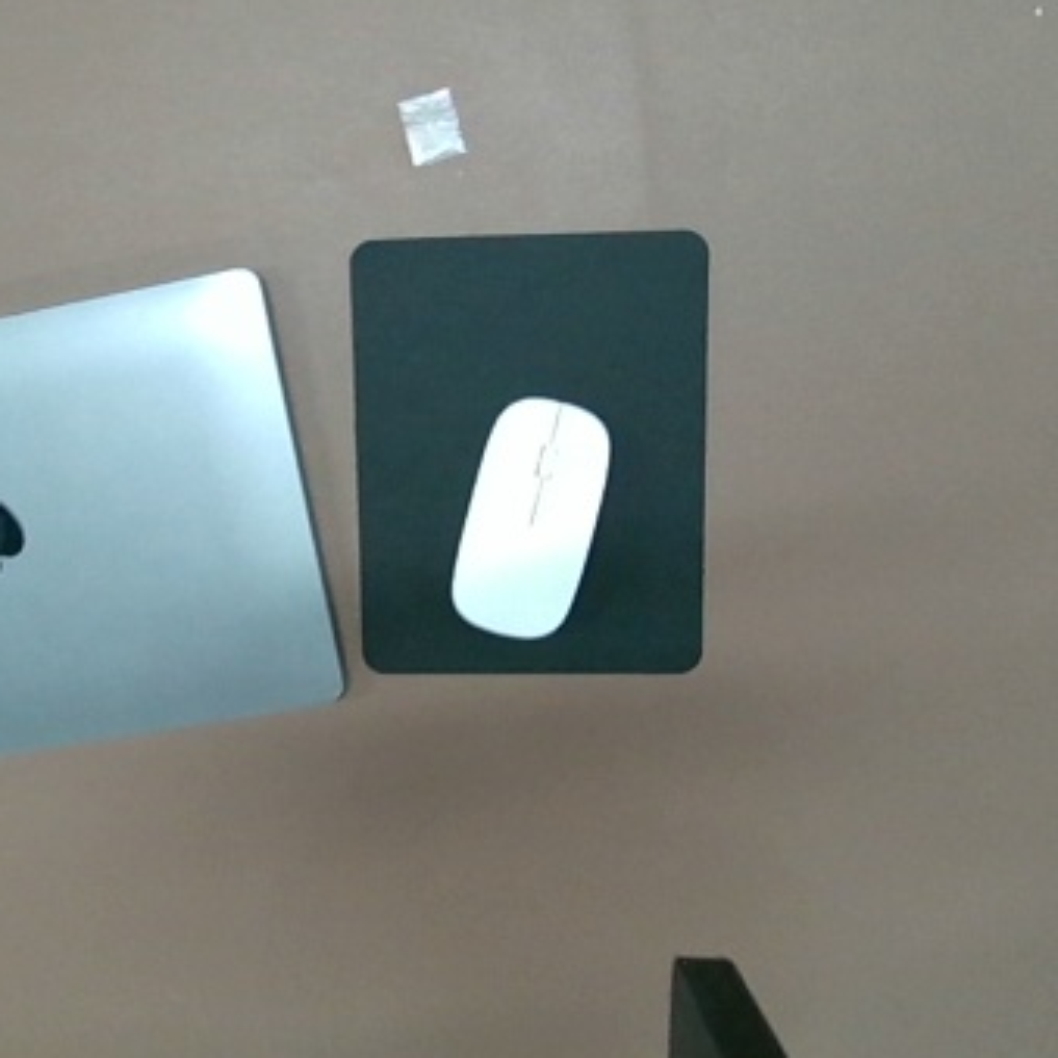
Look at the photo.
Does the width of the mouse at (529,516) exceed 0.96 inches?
yes
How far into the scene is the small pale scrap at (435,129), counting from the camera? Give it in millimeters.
544 millimeters
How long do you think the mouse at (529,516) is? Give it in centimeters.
11.4 centimeters
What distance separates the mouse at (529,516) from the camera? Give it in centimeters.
56.9 centimeters
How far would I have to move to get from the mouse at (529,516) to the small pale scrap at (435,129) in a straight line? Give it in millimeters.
181 millimeters
